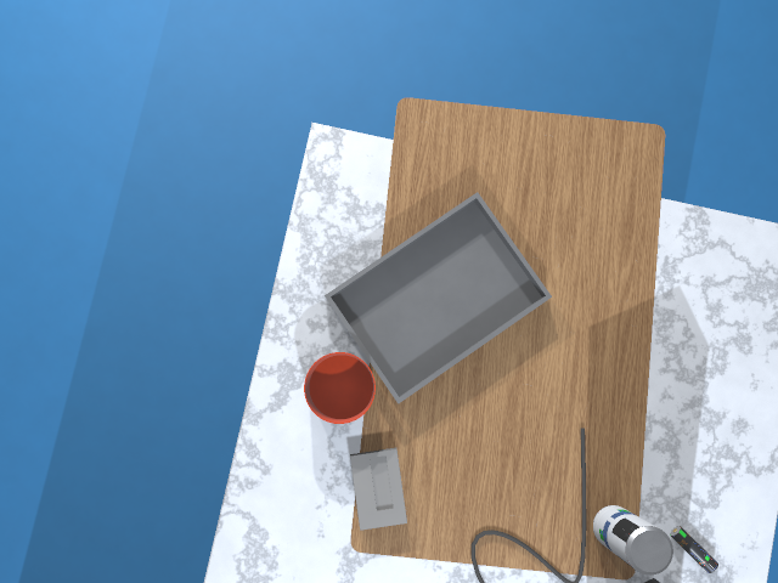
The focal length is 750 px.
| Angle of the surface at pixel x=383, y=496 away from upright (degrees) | 90 |
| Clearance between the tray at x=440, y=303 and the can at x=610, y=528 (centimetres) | 25.8 |
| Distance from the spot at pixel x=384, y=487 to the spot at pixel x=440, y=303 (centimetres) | 24.7 |
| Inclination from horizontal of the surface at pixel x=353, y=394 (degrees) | 0 |
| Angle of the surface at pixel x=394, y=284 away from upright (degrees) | 90 |
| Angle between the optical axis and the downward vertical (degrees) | 6 |
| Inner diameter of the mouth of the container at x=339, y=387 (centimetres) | 8.6 |
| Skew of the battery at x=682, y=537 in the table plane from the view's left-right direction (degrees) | 45 |
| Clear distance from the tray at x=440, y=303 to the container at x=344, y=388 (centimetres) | 0.5 |
